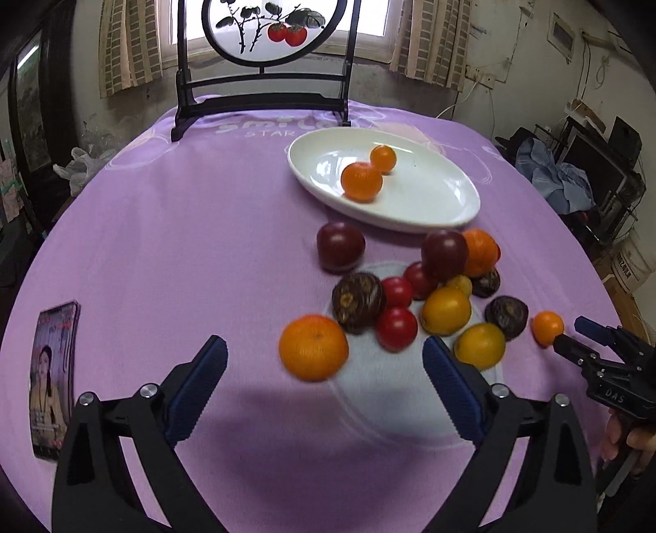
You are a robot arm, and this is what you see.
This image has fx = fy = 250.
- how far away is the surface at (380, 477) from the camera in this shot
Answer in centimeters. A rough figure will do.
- 11 cm
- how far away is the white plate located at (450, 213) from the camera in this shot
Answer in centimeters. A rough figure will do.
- 28 cm
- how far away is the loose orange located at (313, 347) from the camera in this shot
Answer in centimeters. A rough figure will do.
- 14 cm
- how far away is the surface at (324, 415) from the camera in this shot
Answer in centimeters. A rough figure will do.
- 14 cm
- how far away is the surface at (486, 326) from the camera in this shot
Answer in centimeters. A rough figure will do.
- 15 cm
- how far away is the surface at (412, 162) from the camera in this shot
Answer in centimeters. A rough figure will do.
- 36 cm
